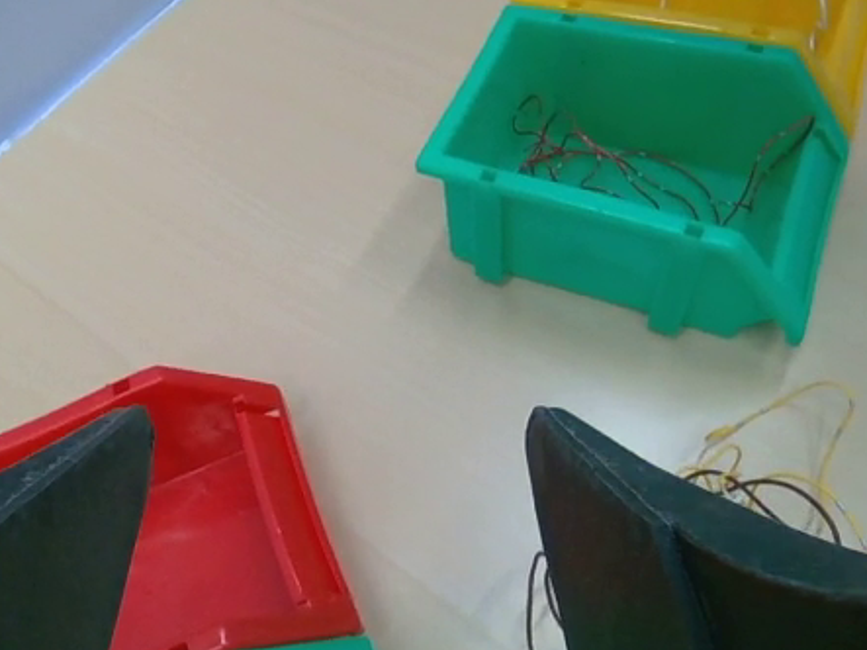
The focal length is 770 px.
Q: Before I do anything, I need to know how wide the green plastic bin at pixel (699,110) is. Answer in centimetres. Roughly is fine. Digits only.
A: 13
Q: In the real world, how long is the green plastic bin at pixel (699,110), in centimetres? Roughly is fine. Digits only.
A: 19
